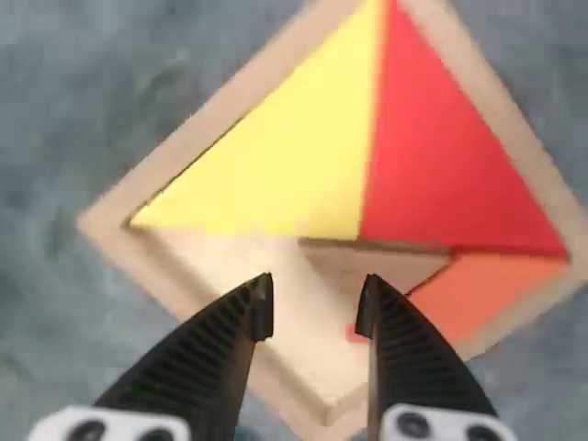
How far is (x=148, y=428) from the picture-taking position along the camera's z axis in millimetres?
72

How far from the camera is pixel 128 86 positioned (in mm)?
130

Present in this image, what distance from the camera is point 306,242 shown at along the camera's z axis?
140 millimetres

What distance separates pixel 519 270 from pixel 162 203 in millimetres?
121

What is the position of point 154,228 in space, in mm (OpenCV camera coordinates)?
(-44, 4, 137)

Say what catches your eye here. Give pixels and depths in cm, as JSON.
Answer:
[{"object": "big yellow triangle", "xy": [277, 175], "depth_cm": 13.0}, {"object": "big red triangle", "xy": [441, 175], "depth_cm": 13.2}, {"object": "wooden tray", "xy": [216, 253], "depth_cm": 14.1}]

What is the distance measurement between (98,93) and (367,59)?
83 mm

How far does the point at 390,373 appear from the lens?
0.087 metres

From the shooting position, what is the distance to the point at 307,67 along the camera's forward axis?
12.2 cm

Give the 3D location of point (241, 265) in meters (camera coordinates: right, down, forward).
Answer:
(-0.016, 0.017, 0.143)

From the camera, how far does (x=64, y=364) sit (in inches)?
6.22

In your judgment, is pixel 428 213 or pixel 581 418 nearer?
pixel 428 213

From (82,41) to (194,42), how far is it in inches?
1.32

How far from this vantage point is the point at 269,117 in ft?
0.410

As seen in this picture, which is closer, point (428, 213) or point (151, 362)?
point (151, 362)

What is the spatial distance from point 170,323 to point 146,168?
60 millimetres

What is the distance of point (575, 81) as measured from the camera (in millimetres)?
132
